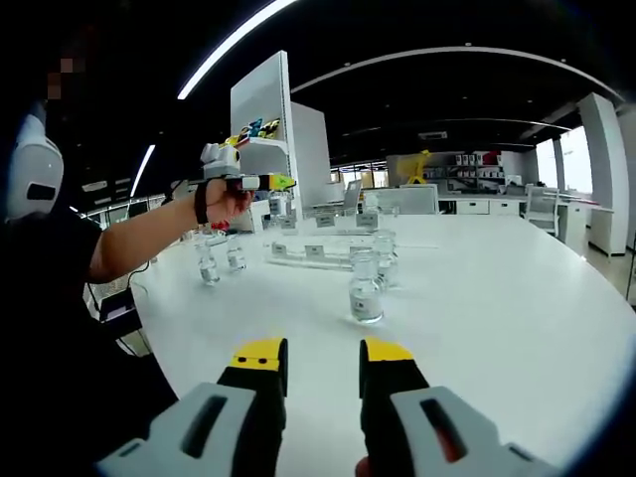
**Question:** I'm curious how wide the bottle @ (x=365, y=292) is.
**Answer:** About 3.6 cm

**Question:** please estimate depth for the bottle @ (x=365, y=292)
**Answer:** About 24.0 cm

